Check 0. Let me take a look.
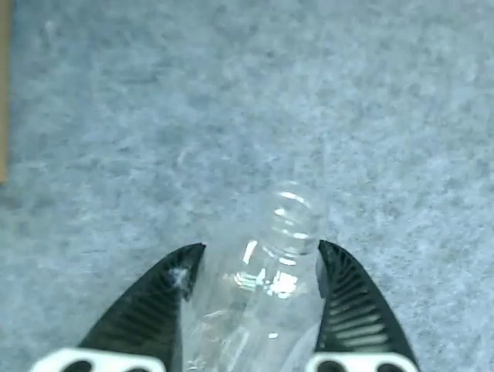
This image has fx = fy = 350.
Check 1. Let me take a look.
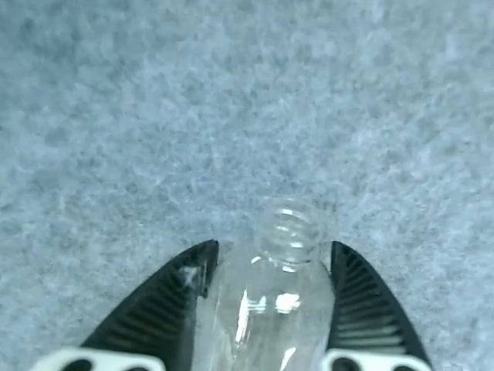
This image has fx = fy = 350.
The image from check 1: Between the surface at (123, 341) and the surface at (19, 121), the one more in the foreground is the surface at (123, 341).
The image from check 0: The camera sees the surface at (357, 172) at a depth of 0.14 m.
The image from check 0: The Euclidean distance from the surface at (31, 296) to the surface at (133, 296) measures 0.09 m.
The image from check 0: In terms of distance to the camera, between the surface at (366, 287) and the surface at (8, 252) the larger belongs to the surface at (8, 252).
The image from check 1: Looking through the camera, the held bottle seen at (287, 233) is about 0.12 m away.
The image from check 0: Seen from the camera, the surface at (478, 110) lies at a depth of 0.14 m.
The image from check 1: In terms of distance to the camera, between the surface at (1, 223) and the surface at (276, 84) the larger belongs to the surface at (1, 223).
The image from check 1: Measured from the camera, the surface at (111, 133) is 0.11 m away.
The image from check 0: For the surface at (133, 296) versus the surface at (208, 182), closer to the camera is the surface at (133, 296).
